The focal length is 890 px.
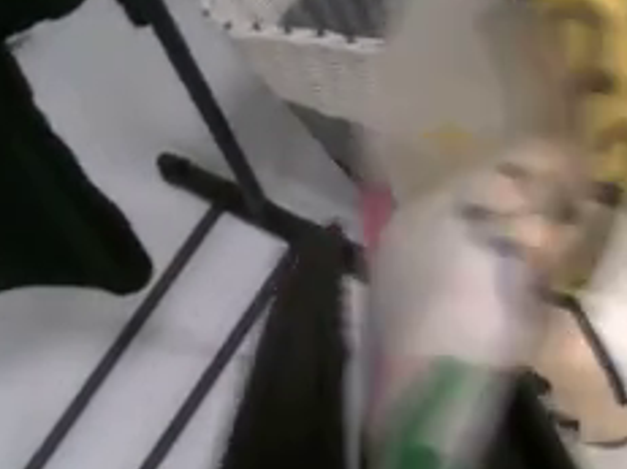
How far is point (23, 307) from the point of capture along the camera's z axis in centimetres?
129.1

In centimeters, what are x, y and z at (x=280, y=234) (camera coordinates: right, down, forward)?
(-4.5, 0.2, 125.0)

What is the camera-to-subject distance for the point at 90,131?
4.655ft

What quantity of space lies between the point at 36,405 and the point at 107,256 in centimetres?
50.7

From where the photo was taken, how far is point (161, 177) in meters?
1.350

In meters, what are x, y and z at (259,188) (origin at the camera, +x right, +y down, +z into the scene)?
(-0.073, -0.061, 1.197)

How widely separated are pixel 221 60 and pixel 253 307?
45.3 centimetres

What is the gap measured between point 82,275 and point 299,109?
12.15 inches

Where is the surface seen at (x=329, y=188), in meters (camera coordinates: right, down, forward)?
(0.024, -0.065, 1.285)

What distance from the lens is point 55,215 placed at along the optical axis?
729mm

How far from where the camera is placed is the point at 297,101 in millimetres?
955

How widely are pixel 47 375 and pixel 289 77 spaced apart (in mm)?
600

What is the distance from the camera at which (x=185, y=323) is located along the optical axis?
1.225 m

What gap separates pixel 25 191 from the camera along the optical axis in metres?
0.692

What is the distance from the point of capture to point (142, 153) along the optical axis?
54.35 inches

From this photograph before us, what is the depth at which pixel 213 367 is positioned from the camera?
1.180 meters
